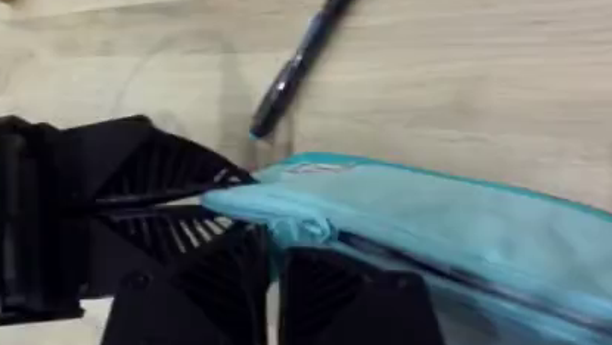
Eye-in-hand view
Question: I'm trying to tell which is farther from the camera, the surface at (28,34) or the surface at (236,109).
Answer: the surface at (28,34)

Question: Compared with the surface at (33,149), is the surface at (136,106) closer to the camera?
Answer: no

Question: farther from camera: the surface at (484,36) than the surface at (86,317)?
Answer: no

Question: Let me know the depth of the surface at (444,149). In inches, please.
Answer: 11.8 inches

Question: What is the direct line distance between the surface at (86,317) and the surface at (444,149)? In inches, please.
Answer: 13.4 inches

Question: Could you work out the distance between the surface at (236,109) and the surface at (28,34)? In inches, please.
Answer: 13.7 inches

